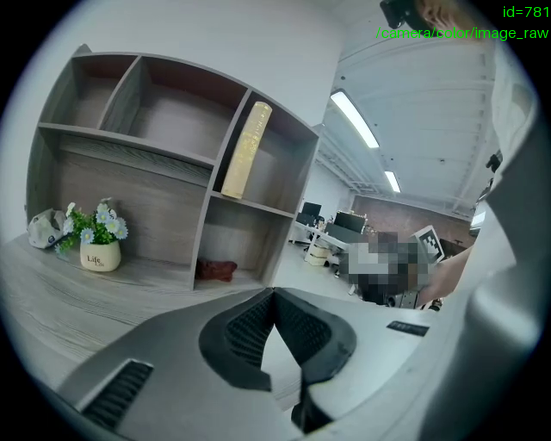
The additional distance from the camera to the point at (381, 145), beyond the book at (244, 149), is 69.8 inches.
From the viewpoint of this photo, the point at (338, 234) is 92.7 inches away.
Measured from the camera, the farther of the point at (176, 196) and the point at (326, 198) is the point at (326, 198).
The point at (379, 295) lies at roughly 6.8 inches from the camera.
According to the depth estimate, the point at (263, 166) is 17.6 inches from the camera.
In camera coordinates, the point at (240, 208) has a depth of 17.7 inches.
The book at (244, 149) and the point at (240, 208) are 9.3 inches apart.
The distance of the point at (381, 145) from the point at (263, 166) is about 119.6 inches.
